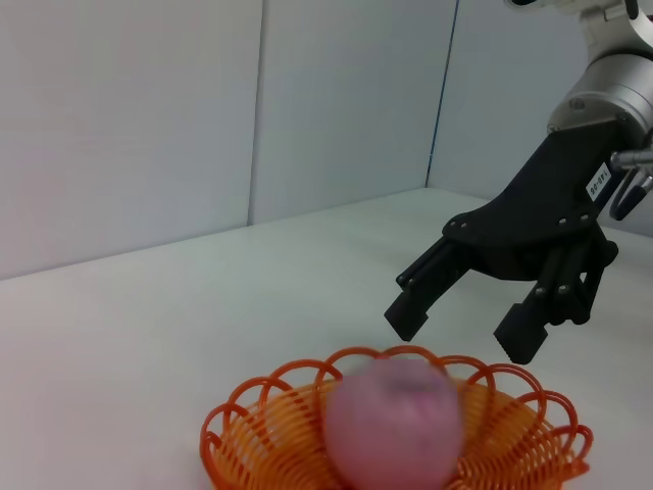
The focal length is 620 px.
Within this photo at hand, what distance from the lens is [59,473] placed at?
27.5 cm

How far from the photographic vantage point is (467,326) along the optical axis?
0.464 meters

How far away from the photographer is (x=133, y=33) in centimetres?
48.6

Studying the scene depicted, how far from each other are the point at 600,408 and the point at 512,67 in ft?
1.906

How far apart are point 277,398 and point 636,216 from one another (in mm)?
663

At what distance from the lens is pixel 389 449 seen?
262 millimetres

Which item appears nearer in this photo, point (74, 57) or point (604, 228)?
point (74, 57)

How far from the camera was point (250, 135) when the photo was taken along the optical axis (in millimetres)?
614

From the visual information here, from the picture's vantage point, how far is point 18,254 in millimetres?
464

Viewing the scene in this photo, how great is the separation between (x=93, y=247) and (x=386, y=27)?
0.438 metres

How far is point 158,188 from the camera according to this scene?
545 millimetres

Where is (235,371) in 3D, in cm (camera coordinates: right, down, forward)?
(-5.0, 7.3, 37.0)

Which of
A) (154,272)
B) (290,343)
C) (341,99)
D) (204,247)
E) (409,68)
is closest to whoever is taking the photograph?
(290,343)

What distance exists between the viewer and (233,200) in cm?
62.1

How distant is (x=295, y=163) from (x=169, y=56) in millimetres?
200

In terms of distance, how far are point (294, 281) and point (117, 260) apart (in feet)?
0.488

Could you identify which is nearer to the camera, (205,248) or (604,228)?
(205,248)

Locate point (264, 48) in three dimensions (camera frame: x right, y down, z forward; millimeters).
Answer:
(-52, -191, 598)

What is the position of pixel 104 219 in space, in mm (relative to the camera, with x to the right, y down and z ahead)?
(-176, -23, 513)

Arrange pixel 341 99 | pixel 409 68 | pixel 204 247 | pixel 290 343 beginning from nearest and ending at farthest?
pixel 290 343
pixel 204 247
pixel 341 99
pixel 409 68

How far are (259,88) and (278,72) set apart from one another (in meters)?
0.029

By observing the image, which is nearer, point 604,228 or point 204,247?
point 204,247

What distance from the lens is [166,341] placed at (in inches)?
15.60
